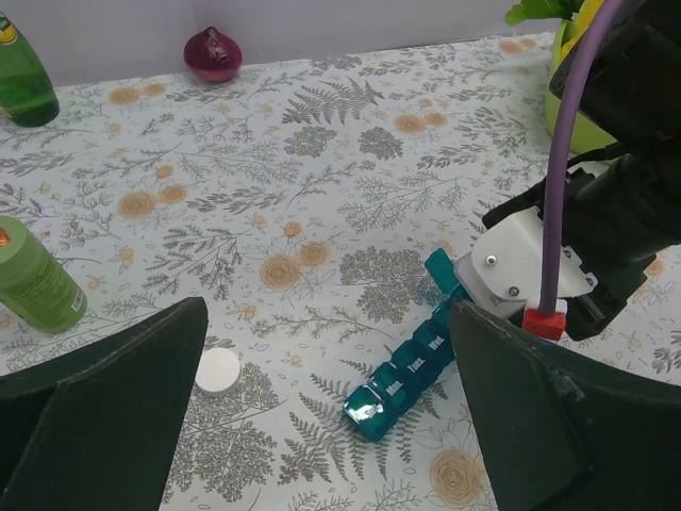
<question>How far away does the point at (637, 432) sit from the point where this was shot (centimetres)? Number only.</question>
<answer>6.0</answer>
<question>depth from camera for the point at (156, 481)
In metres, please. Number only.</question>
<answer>0.110</answer>
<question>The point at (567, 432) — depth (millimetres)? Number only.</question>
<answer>77</answer>
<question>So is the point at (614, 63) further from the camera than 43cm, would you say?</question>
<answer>No</answer>
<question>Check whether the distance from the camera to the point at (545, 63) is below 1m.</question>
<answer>Yes</answer>
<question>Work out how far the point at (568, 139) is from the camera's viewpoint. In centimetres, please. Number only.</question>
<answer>16.9</answer>
